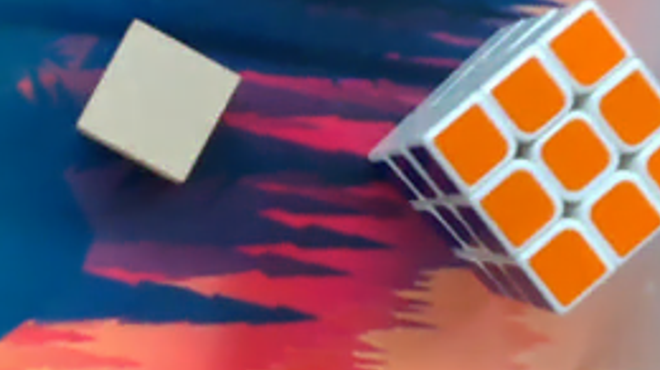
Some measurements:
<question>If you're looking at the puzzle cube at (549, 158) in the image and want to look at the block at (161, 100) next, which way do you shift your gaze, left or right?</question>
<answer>left</answer>
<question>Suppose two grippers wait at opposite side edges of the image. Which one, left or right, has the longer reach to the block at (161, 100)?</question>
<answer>right</answer>
